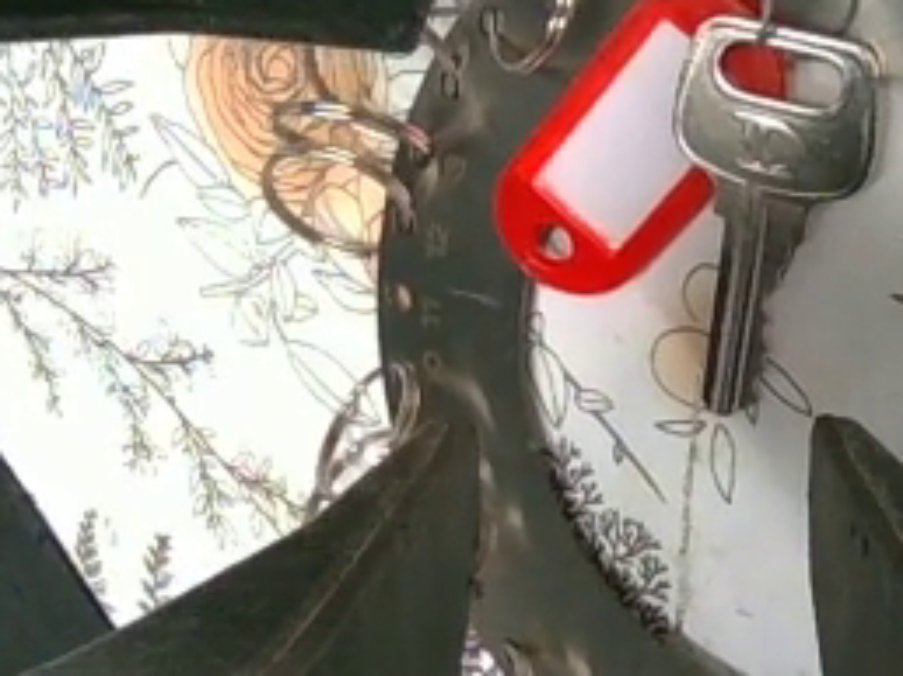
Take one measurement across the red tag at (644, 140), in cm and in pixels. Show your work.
Actual size ≈ 2.2 cm
Edges: (574, 85), (712, 193)
Size in the image = sqrt((712 - 574)^2 + (193 - 85)^2) = 175 px
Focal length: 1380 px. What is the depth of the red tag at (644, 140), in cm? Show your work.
Depth = focal length * actual size / size in the image = 1380 * 2.2 / 175 = 17.3 cm
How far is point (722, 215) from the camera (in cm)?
17.2
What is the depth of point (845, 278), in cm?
16.9
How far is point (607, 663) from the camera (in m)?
0.199
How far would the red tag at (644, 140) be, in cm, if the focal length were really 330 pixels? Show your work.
Depth = focal length * actual size / size in the image = 330 * 2.2 / 175 = 4.1 cm
